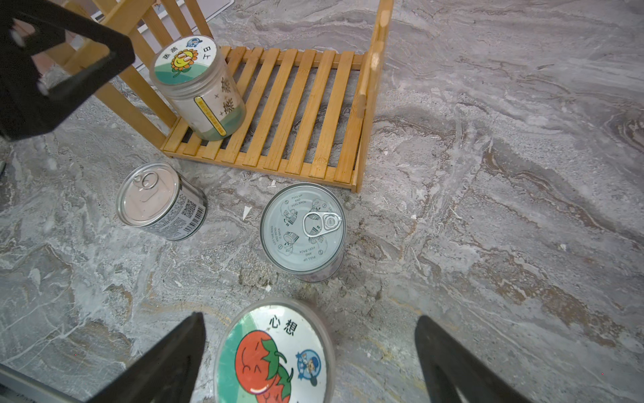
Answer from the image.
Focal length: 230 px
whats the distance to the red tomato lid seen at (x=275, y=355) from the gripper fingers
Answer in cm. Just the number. 8.2
